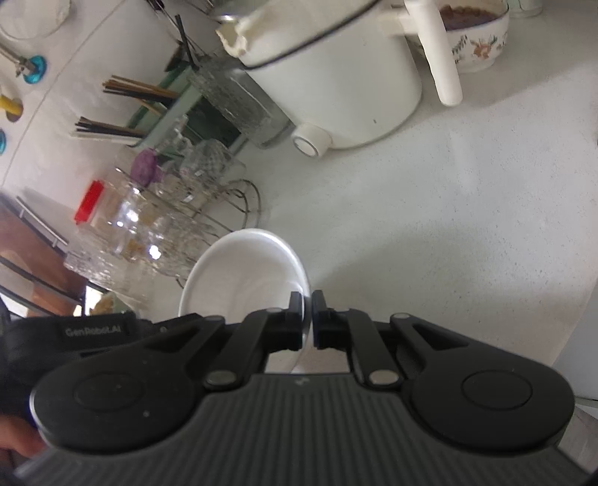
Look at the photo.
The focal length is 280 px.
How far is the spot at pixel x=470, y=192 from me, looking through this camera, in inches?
7.7
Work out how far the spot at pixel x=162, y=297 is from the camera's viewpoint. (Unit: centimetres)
37.4
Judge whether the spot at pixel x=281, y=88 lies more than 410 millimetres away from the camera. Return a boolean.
False
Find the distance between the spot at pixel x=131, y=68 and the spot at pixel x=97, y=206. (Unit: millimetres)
252
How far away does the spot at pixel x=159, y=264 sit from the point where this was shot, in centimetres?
26.1
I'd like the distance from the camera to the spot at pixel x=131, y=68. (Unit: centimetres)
35.9
